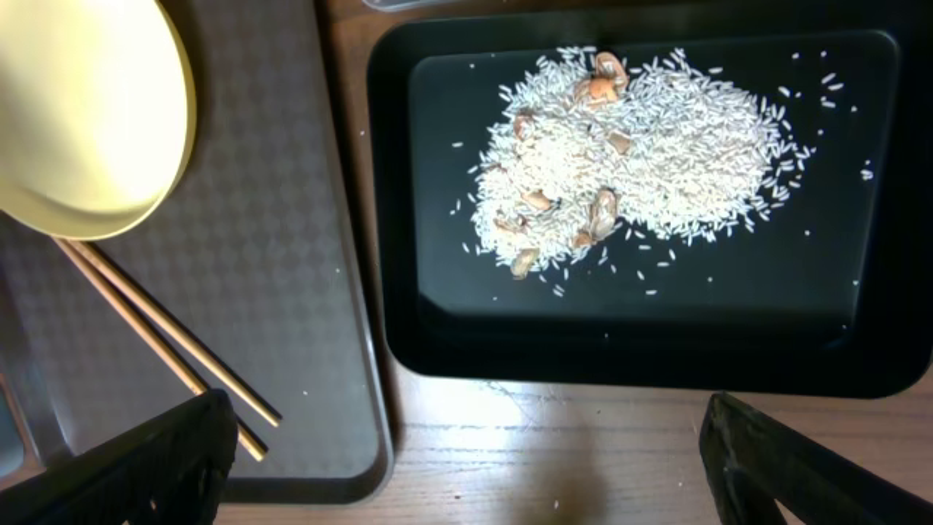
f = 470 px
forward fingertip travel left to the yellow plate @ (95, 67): 0.246 m.
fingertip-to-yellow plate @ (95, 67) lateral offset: Left: 0.233 m.
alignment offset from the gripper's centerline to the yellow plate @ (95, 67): Left: 0.233 m, up: 0.059 m.
